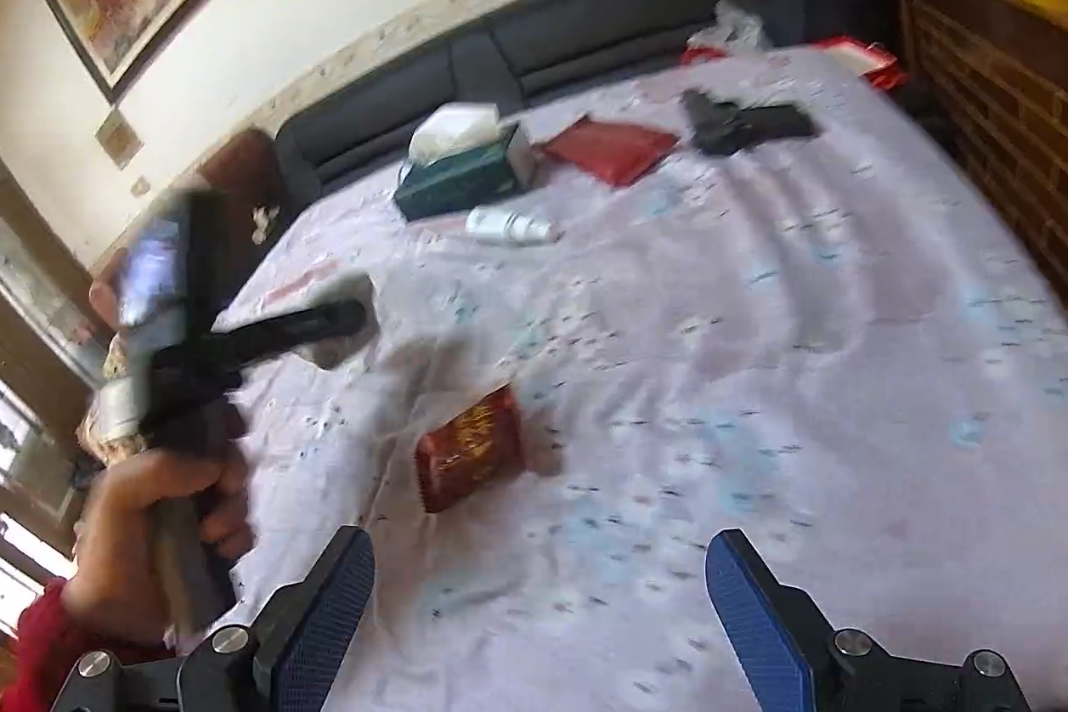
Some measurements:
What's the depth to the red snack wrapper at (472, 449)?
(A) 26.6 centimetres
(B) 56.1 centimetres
(A) 26.6 centimetres

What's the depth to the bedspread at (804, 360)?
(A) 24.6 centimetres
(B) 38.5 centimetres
(A) 24.6 centimetres

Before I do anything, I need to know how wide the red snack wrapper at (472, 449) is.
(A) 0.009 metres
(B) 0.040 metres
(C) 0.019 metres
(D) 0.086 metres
(B) 0.040 metres

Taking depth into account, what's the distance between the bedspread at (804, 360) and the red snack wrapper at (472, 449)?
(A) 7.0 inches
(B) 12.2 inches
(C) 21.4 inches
(A) 7.0 inches

